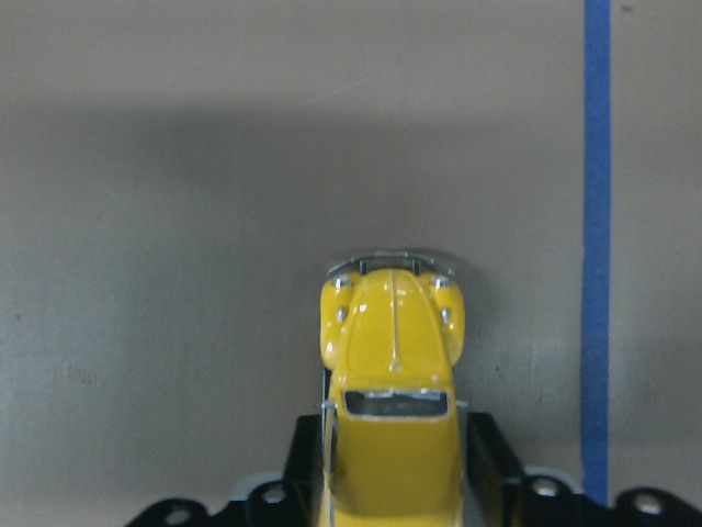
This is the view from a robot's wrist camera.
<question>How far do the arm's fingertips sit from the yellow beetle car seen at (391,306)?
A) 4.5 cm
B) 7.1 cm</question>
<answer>A) 4.5 cm</answer>
